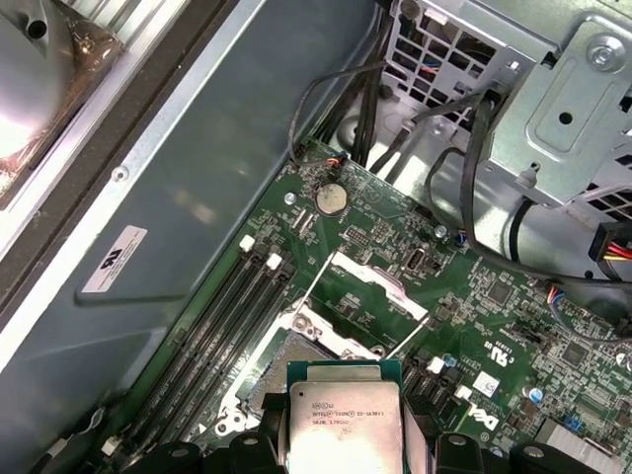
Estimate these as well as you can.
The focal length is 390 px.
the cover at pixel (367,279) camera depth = 0.25 m
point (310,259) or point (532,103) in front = point (532,103)
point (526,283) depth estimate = 0.25 m
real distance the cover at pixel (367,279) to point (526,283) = 0.10 m
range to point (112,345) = 0.19 m
